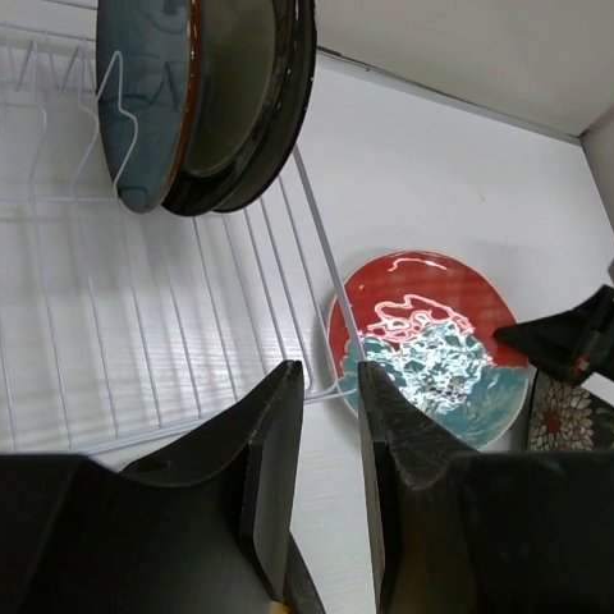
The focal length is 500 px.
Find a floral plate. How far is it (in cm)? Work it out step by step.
Pixel: (427, 314)
Edges: (369, 262), (518, 411)
Span in the image = sqrt((518 - 369)^2 + (411 - 262)^2) = 211 px
Real span ≈ 22.2 cm
Distance from the camera = focal length * real span / span in the image = 500 * 22.2 / 211 = 52.6 cm
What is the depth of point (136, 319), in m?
0.403
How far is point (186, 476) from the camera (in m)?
0.067
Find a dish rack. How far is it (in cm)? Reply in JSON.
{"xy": [101, 326], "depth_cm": 38.7}
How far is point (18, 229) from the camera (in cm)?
38.4
